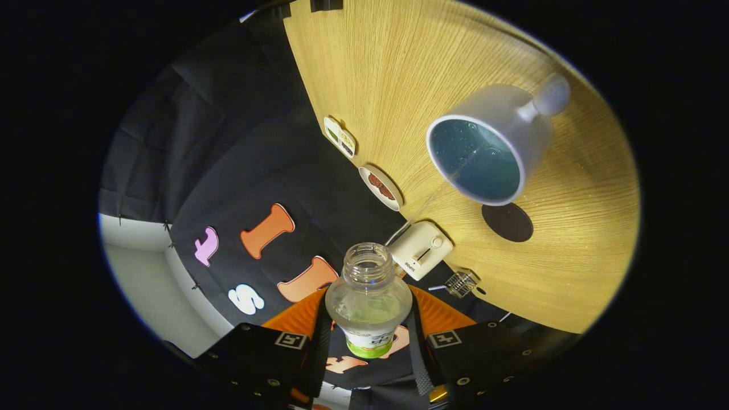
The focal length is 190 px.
Can you see a dark round coaster? Write 1 for yes and 0 for no.
Answer: 1
